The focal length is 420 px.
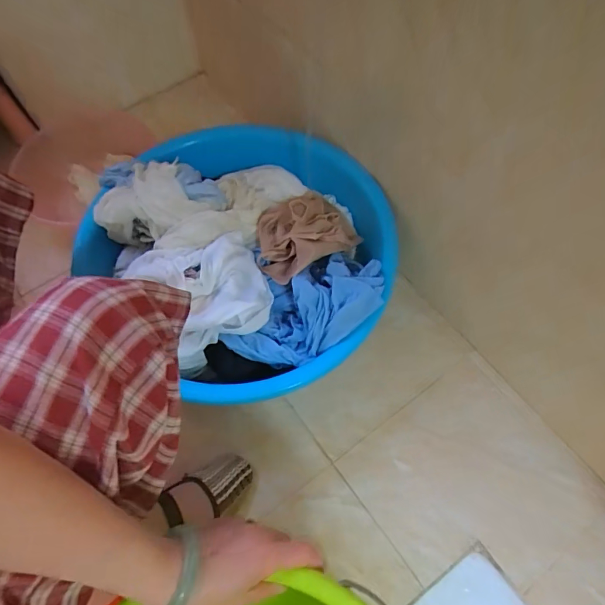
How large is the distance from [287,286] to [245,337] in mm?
98

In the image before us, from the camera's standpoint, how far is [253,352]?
588 millimetres

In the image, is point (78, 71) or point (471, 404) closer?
point (471, 404)

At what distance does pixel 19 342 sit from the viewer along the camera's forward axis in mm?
298

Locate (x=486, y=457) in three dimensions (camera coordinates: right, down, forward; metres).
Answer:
(0.293, 0.245, 0.670)

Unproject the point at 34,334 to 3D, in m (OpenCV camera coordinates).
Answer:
(-0.190, 0.022, 0.300)

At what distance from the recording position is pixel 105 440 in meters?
0.30

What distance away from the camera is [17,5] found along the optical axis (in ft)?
2.52

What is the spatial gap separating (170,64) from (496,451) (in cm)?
101.3

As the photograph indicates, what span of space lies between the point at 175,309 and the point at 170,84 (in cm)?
80.2

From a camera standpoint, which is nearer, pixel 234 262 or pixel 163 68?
pixel 234 262

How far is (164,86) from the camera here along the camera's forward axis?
3.304ft

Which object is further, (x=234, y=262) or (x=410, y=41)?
(x=410, y=41)

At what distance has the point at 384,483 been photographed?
660 millimetres

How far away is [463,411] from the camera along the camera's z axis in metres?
0.70

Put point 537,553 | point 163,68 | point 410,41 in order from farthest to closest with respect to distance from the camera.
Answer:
point 163,68 > point 410,41 > point 537,553

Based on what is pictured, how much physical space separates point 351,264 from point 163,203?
11.72 inches

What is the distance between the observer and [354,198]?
0.76 m

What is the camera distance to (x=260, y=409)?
72.5cm

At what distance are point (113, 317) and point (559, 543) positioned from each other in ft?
2.25

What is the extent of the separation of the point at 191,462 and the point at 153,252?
1.133 feet

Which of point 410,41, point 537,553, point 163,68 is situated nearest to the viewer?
point 537,553

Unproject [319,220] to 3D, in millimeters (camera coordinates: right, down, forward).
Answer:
(26, -124, 639)
